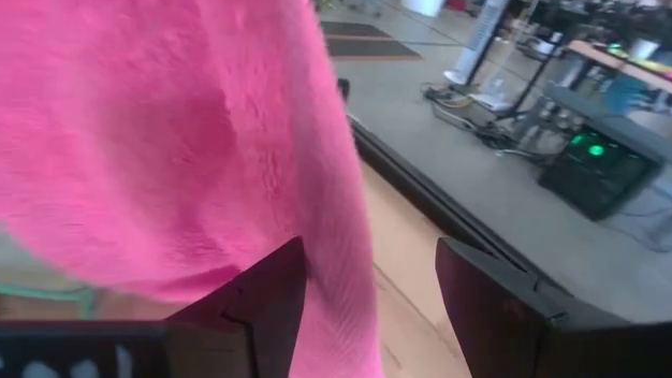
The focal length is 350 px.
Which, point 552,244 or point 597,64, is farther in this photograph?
point 597,64

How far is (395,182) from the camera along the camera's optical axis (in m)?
0.382

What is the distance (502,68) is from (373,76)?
1240 millimetres

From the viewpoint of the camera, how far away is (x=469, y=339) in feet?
0.281

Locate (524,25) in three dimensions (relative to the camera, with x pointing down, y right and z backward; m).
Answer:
(-1.237, 1.424, -2.596)

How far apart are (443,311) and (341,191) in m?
0.218

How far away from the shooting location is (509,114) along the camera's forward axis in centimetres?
284.8

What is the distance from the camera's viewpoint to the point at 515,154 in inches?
103.32

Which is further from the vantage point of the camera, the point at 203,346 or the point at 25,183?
the point at 25,183

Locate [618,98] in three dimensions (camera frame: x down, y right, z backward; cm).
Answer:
(-61.2, 190.8, -230.3)

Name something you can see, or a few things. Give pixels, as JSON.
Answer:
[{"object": "pink towel", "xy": [156, 134]}]

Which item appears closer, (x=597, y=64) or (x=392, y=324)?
(x=392, y=324)

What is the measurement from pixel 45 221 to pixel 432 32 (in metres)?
5.090

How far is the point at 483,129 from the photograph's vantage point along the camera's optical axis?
2.742 metres

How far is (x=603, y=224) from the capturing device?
2169mm

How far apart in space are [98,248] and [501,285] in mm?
166

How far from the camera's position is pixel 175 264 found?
163 mm

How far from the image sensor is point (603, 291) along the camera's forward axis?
1663mm
